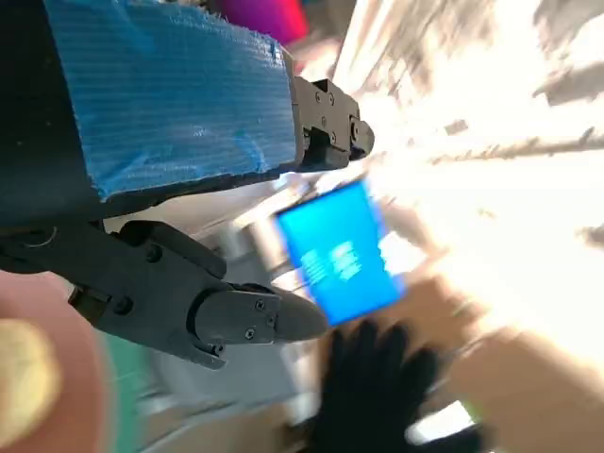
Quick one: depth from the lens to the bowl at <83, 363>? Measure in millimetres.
The bowl at <83, 363> sits about 289 mm away.
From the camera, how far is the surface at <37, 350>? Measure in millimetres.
272 mm or so.
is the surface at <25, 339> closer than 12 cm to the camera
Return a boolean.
False
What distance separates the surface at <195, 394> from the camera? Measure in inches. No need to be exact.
Maybe 44 in.
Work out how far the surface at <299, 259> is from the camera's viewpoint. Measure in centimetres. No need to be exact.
Estimated at 138 cm.
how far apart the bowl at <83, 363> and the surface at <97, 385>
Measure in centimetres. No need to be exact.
Close to 2 cm.
